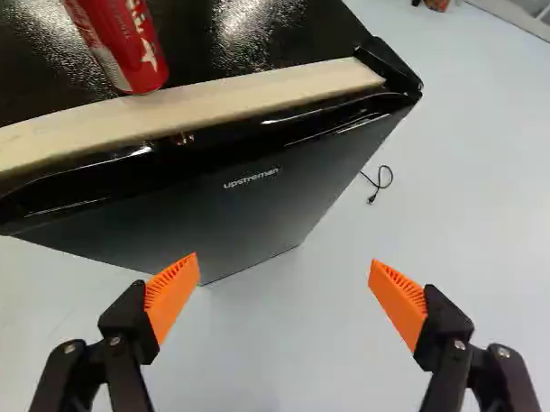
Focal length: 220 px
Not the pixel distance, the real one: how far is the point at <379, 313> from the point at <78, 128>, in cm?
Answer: about 108.3 centimeters
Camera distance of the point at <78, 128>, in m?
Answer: about 0.224 meters
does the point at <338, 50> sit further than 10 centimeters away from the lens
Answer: yes
